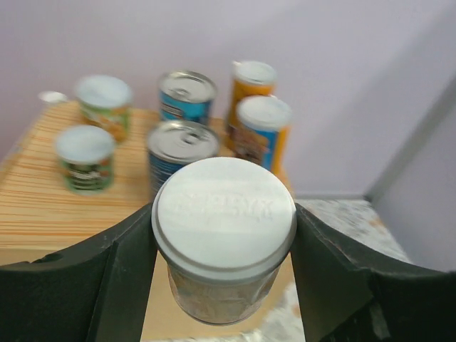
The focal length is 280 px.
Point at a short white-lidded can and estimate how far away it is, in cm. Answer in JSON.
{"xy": [224, 214], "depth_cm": 12.2}
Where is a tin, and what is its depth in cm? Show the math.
Position in the image: (187, 92)
Endpoints: (160, 93), (213, 99)
Span in the image = sqrt((213 - 160)^2 + (99 - 93)^2) = 53 px
Real span: about 7.6 cm
Depth = focal length * real span / span in the image = 280 * 7.6 / 53 = 40.2 cm
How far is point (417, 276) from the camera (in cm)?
4.2
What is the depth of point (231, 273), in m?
0.108
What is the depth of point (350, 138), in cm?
82.2
